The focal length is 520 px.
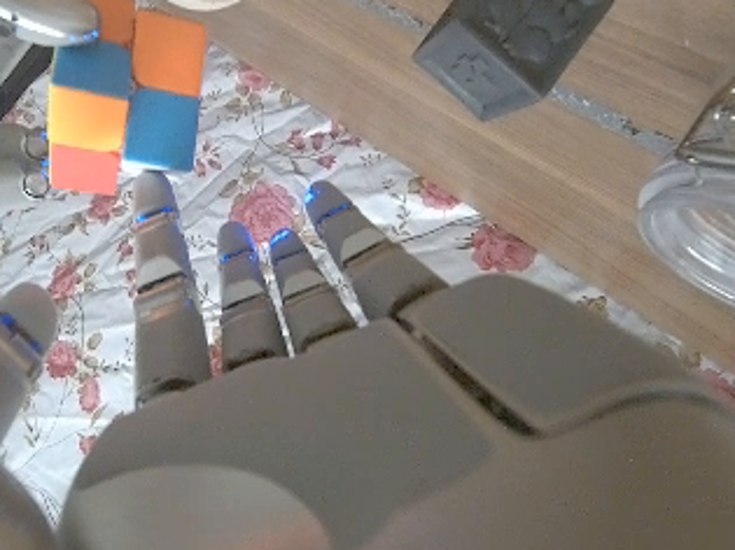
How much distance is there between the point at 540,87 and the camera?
0.261 metres

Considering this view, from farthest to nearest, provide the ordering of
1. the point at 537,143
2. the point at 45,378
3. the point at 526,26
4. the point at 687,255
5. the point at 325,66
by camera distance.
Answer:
the point at 45,378, the point at 325,66, the point at 537,143, the point at 526,26, the point at 687,255

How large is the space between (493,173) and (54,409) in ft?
1.901

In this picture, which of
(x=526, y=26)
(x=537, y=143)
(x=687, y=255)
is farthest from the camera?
(x=537, y=143)

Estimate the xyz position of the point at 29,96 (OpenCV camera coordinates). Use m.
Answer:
(-0.571, -0.279, 0.763)

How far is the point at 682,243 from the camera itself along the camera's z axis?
0.222m

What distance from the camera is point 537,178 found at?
46.2cm

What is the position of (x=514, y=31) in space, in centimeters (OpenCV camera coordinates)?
(6.3, -10.3, 25.7)

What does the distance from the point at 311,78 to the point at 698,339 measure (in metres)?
0.415

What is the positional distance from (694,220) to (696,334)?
36.0cm

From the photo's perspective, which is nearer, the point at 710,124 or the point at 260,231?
the point at 710,124

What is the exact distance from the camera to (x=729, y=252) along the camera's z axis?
20.9 centimetres

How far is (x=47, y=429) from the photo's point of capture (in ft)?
2.008

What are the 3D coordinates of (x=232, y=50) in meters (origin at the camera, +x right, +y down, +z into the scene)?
(-0.183, -0.280, 0.670)

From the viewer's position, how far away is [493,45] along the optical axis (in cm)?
25.5

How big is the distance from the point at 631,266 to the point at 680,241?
11.31 inches

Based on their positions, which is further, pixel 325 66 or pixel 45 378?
pixel 45 378

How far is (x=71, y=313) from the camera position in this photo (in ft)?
2.103

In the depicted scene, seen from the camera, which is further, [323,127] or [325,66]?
[323,127]

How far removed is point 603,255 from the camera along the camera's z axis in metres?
0.507

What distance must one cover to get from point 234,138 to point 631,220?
44.9 centimetres

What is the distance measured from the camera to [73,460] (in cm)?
61.0

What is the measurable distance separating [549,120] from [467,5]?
14.9 centimetres
